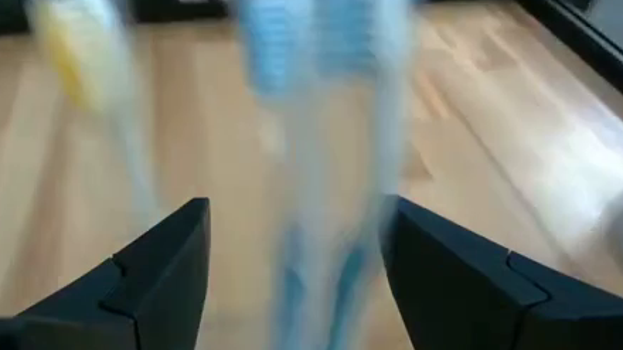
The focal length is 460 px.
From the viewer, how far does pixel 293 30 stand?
89 mm

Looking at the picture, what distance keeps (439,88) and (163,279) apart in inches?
12.71

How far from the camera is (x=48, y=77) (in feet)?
1.05

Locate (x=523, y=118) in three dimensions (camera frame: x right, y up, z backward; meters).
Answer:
(0.149, 0.041, -0.343)

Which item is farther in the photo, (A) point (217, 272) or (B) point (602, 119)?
(B) point (602, 119)

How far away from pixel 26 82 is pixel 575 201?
0.38 metres

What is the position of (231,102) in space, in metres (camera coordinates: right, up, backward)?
(-0.057, 0.052, -0.322)

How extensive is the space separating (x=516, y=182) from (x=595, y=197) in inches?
1.81

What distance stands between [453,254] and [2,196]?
26.5 cm

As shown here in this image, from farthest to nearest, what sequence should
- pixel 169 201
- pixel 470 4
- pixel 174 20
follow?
1. pixel 470 4
2. pixel 174 20
3. pixel 169 201

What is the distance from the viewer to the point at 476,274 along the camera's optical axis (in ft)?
0.24

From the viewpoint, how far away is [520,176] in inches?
12.00

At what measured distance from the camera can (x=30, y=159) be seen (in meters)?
0.27

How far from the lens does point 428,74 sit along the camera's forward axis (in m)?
0.37

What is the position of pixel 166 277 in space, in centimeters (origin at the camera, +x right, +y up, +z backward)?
(-2.2, -1.5, -6.9)

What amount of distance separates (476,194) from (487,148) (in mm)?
45

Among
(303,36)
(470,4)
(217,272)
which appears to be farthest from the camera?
(470,4)

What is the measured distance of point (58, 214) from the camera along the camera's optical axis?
24.7 centimetres

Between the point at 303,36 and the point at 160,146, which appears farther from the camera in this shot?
the point at 160,146

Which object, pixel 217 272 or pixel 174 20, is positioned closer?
pixel 217 272

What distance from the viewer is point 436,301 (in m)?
0.09

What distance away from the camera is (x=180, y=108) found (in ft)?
1.03
